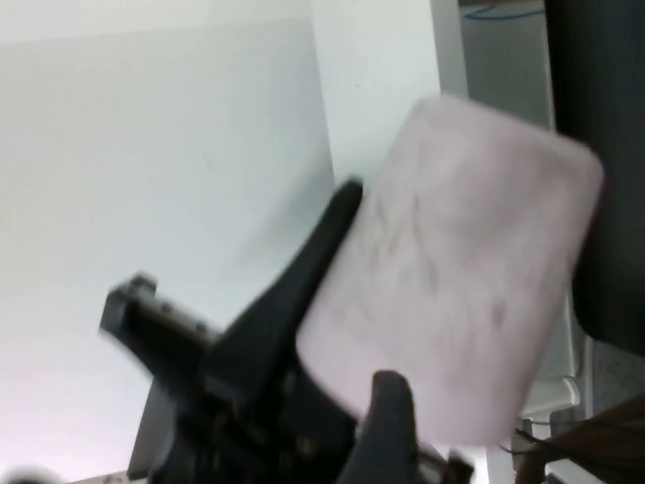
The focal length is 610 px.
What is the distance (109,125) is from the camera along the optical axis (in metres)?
1.293

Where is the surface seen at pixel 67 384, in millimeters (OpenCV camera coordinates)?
(-522, 286, 1293)

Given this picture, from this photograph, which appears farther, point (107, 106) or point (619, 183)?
point (107, 106)

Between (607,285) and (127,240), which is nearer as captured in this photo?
(607,285)

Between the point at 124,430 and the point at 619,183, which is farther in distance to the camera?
the point at 124,430

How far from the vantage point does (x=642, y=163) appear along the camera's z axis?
0.520 meters

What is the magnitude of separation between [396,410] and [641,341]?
1.784 ft

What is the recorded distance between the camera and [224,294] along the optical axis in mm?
1385

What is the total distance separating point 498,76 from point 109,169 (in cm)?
92.4

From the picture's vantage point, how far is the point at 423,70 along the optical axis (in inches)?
28.32

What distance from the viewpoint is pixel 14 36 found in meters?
1.228

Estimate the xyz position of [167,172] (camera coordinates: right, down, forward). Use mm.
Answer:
(-322, -168, 1337)

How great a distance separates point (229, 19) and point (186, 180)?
0.366 m

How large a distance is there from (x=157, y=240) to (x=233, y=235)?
0.166 m

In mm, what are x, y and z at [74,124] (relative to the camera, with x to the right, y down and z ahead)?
(-498, -259, 1270)

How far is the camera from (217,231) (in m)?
1.374

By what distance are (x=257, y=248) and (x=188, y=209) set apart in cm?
17.8

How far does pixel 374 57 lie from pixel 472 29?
670mm

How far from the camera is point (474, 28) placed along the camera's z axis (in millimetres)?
1442

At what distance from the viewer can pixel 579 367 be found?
65.81 inches

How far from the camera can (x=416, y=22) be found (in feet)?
2.356
